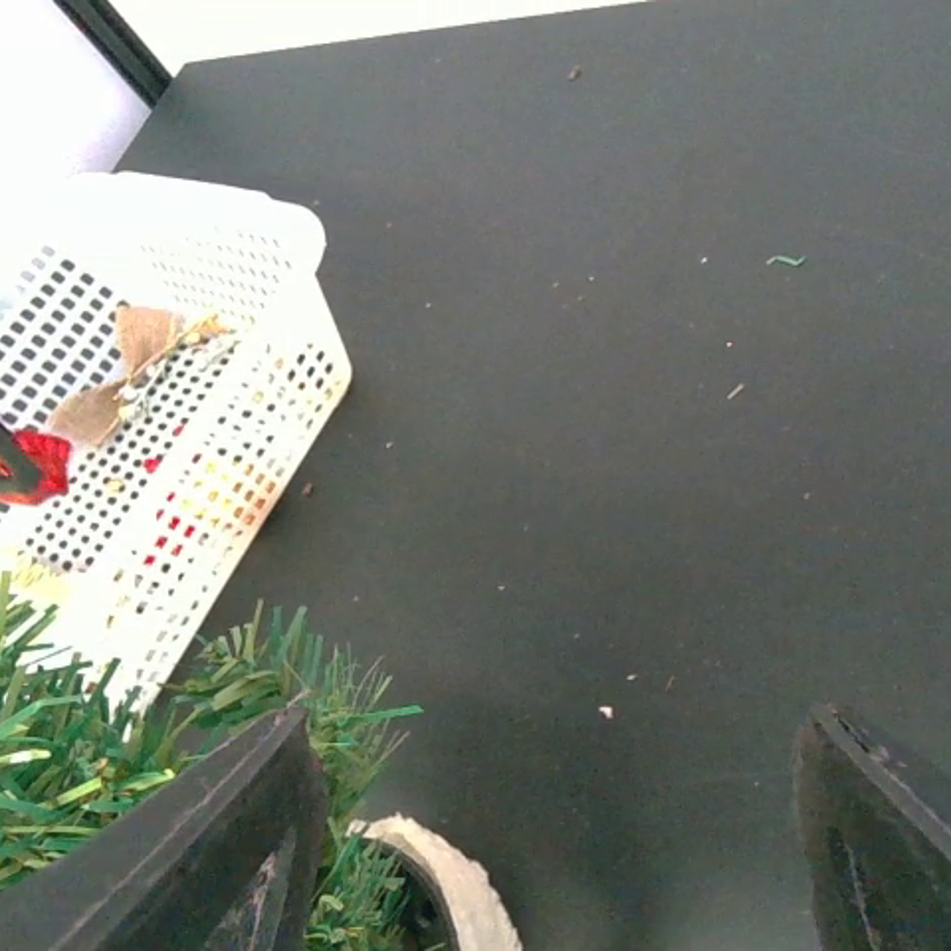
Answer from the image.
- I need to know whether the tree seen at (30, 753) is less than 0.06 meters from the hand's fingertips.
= No.
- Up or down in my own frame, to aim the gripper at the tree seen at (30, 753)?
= Down.
